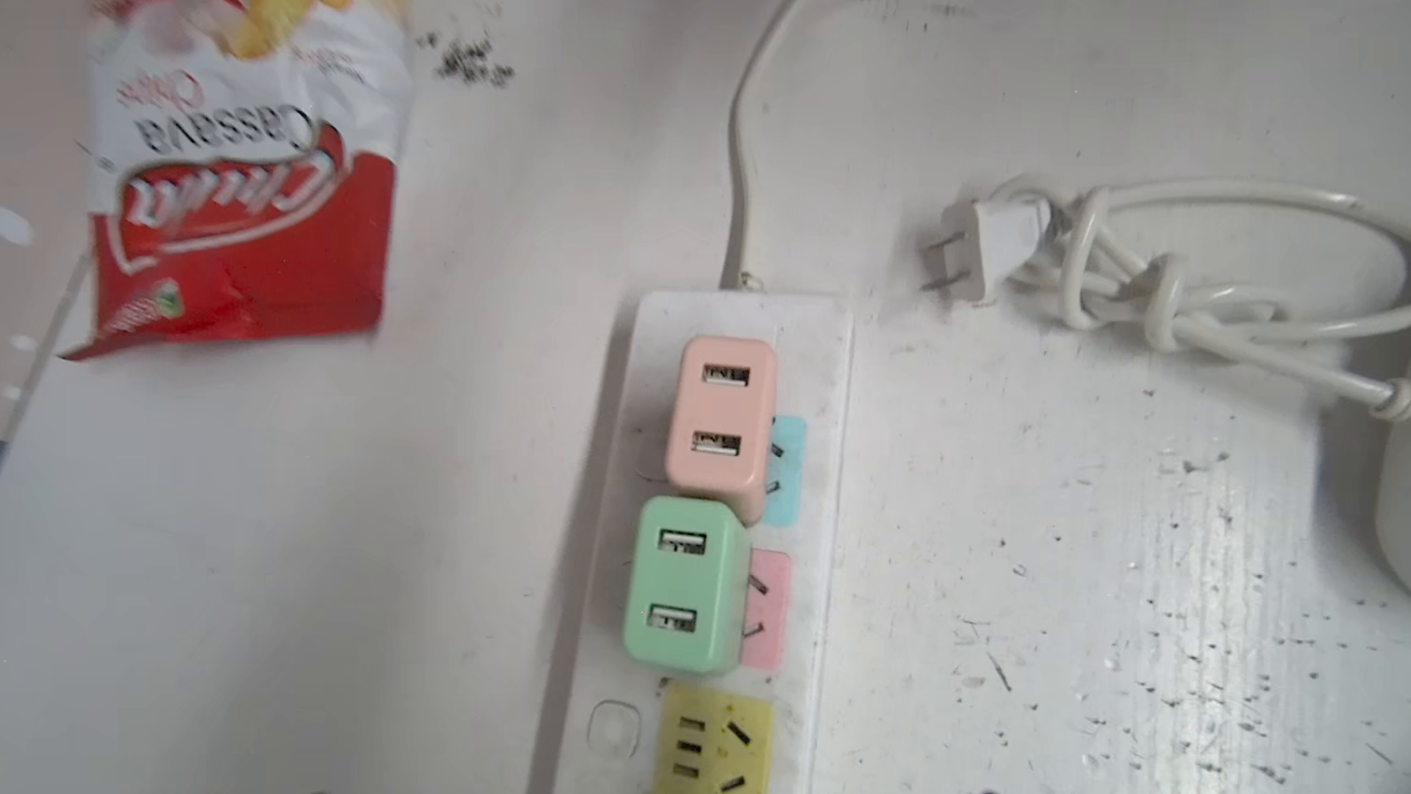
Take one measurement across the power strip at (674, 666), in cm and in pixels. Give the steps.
Actual span ≈ 7.7 cm
Edge pixels: (575, 656), (820, 682)
Span in pixels = √((820 − 575)² + (682 − 656)²) = 246 px
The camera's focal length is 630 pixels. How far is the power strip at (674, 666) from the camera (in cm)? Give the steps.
Distance from the camera = focal length × actual span / span in pixels = 630 × 7.7 / 246 = 19.7 cm
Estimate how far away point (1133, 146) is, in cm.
23.0
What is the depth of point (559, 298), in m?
0.278
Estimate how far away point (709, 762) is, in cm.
18.9
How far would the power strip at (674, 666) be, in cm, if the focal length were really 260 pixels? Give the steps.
Distance from the camera = focal length × actual span / span in pixels = 260 × 7.7 / 246 = 8.1 cm
